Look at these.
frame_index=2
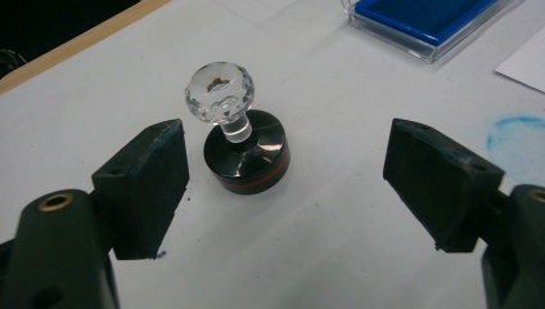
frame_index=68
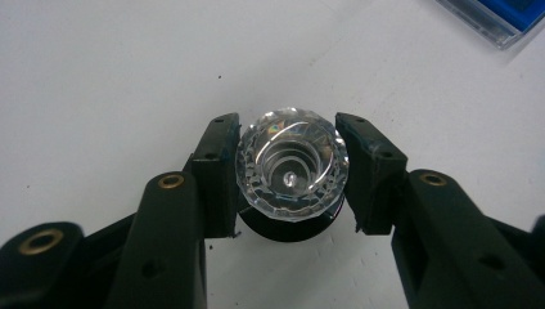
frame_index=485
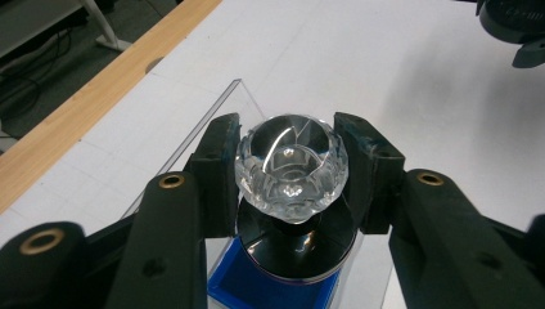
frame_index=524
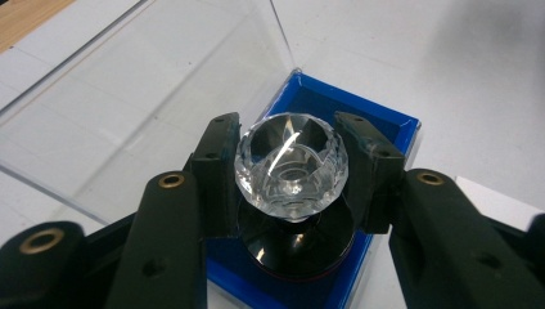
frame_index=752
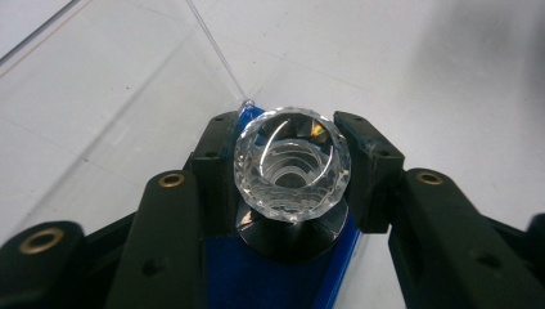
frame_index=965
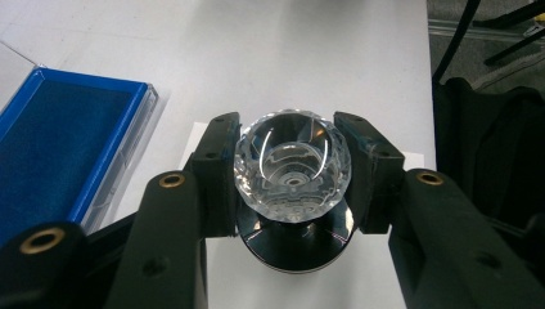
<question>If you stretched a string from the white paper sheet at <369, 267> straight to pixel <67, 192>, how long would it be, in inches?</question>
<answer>About 6.7 in.</answer>
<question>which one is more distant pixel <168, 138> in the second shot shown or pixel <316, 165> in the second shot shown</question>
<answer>My answer is pixel <168, 138> in the second shot shown.</answer>
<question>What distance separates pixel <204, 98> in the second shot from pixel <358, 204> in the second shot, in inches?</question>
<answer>approx 4.4 in</answer>
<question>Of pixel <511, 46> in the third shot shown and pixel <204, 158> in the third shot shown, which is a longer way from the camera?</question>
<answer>The more distant is pixel <511, 46> in the third shot shown.</answer>
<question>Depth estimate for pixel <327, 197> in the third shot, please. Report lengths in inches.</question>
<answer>Maybe 3.6 in.</answer>
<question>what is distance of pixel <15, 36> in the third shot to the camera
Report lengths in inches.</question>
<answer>It's roughly 47.4 in from the lens.</answer>
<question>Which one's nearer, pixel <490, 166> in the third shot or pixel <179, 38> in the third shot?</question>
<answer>Pretty sure it's pixel <490, 166> in the third shot.</answer>
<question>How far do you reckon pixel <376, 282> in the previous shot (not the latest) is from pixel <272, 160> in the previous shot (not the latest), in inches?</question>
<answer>Looks like 3.4 in.</answer>
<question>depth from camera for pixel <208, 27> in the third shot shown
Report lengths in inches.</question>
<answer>That's 16.0 in.</answer>
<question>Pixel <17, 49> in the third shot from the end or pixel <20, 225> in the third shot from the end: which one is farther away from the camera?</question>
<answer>Pixel <17, 49> in the third shot from the end is more distant.</answer>
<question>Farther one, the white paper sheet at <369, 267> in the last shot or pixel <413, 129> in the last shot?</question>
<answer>Pixel <413, 129> in the last shot sits farther back.</answer>
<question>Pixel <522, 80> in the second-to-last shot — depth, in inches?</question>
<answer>Estimated at 7.4 in.</answer>
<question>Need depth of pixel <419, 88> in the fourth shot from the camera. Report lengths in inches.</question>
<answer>7.7 in.</answer>
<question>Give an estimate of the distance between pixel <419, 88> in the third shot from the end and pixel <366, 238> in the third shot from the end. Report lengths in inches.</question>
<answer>It's about 4.8 in.</answer>
